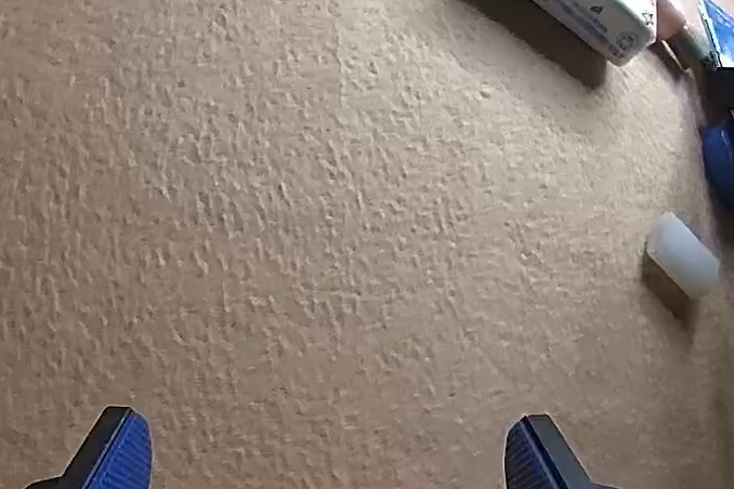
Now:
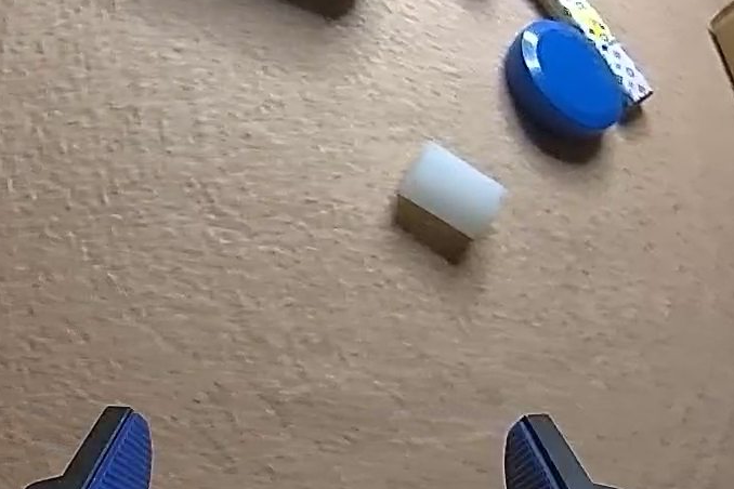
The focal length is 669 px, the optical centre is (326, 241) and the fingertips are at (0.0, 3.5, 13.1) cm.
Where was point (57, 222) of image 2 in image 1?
[405, 242]
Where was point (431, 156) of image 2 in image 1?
[670, 225]
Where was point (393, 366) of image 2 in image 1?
[642, 398]
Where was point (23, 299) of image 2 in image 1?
[377, 312]
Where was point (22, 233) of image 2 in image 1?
[374, 248]
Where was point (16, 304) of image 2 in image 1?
[371, 317]
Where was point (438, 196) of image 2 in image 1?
[674, 260]
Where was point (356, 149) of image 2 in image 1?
[617, 211]
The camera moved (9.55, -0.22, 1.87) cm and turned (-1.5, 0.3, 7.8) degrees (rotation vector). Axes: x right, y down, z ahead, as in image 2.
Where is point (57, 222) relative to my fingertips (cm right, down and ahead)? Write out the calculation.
Same point in image 1: (405, 242)
Lens distortion: significant, but it mostly cancels in the depth
With the camera's turn undone = (405, 242) rotated by (1.5, -0.3, -7.8) degrees = (400, 214)
Shift in x = 400 − 57 = 343 px
Pixels from centre = 400 − 326 = 74 px
Depth = (focal length × move right − pixels from centre × move ahead) ÷ shift = (669 × 9.55 − 74 × 1.87) ÷ 343 = (6388.95 − 138.38) ÷ 343 = 6250.57 ÷ 343 = 18.2 cm
Right of the camera ≈ -7.8 cm
Down from the camera ≈ -0.6 cm
From the fingertips = (right, down, depth) − fingertips = (-7.8, -0.6, 18.2) − (0.0, 3.5, 13.1) = (-7.8, -4.1, 5.1) cm
If I closed now, would that point be between the fingertips? no
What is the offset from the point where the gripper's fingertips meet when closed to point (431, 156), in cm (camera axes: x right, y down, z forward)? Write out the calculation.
Same point in image 1: (670, 225)
Lens distortion: too large to triangulate
Estimated depth ≈ 21.4 cm
Right of the camera = (x − centre x) × depth ÷ focal length = (431 − 326) × 21.4 ÷ 669 = 3.4 cm
Down from the camera = (y − centre y) × depth ÷ focal length = (156 − 241) × 21.4 ÷ 669 = -2.7 cm
From the fingertips = (right, down, depth) − fingertips = (3.4, -2.7, 21.4) − (0.0, 3.5, 13.1) = (3.4, -6.2, 8.3) cm
If I closed now, would that point be between the fingertips? no
